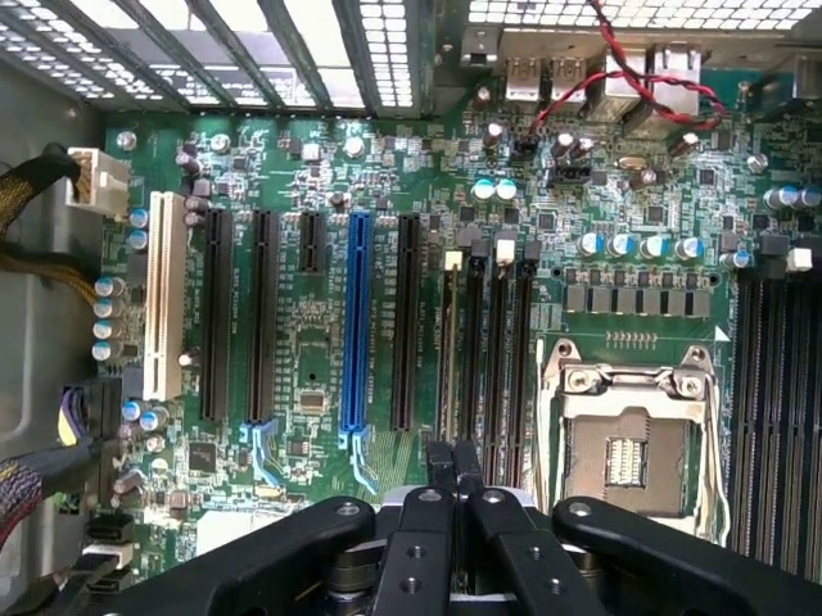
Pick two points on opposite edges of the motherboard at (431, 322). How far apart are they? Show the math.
Actual span ≈ 26.8 cm
Opposite edges: (97, 343), (734, 304)
Span in the image = √((734 - 97)² + (343 - 304)²) = 638 px
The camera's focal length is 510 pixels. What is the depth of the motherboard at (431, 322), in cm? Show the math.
Distance from the camera = focal length × actual span / span in the image = 510 × 26.8 / 638 = 21.4 cm
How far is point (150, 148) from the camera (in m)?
0.218
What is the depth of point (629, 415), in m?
0.210
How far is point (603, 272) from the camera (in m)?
0.212
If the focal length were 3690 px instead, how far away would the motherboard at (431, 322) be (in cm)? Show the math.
Distance from the camera = focal length × actual span / span in the image = 3690 × 26.8 / 638 = 155.0 cm
